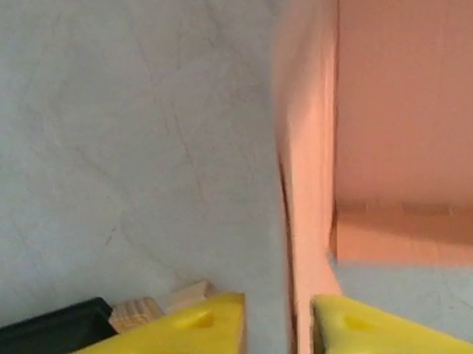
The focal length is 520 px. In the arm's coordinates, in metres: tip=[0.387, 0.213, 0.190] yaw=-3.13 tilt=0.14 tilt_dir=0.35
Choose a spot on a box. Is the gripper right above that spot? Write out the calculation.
Box: at (443, 52)
Where the gripper would land: (323, 23)
Gap right in the picture ≈ 0.056 m
Gap up in the picture ≈ -0.015 m
Picture right, in the arm's axes = (cos(yaw), sin(yaw)) = (cos(-3.13), sin(-3.13)) = (-1.000, -0.012)
Picture up, in the arm's axes = (-sin(yaw), cos(yaw)) = (0.012, -1.000)
Move = gap right × picture right + gap up × picture up = 0.056 × (-1.000, -0.012) + (-0.015) × (0.012, -1.000) = (-0.056, 0.014) m
Goal = tip + move = (0.387, 0.213) + (-0.056, 0.014) = (0.331, 0.227) m
Distance to move = √((-0.056)² + 0.014²) = 0.058 m
Lined up (within 0.02 m)? 0.058 ≥ 0.02, so no
